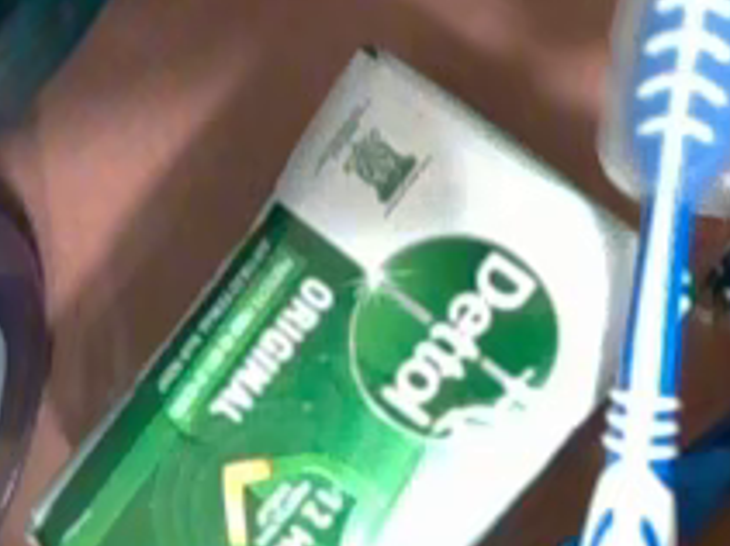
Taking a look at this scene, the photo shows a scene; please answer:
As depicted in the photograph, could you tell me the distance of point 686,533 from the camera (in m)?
0.165

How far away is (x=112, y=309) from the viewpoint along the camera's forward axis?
19.0 cm

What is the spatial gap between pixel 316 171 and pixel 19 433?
70 mm

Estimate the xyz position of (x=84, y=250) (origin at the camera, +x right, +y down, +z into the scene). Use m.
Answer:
(-0.047, -0.004, 0.191)

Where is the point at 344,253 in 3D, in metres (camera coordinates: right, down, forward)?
(-0.003, -0.002, 0.152)

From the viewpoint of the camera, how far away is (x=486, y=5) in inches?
7.02

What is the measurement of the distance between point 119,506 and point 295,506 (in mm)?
26

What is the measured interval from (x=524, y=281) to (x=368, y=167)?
0.026 m

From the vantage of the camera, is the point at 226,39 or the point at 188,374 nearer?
the point at 188,374

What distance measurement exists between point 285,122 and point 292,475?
0.061 metres

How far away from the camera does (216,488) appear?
156 millimetres

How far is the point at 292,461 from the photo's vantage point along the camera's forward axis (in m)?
0.153

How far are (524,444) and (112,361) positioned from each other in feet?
0.247

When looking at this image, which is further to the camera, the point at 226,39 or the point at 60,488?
the point at 226,39

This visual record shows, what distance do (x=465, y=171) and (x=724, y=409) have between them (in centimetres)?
5.7

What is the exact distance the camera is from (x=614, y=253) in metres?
0.148

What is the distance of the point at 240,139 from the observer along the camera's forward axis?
186mm

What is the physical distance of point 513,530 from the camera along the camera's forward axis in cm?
17.6

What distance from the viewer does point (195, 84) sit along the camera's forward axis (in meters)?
0.188

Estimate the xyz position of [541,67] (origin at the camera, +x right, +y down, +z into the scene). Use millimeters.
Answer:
(28, -32, 177)
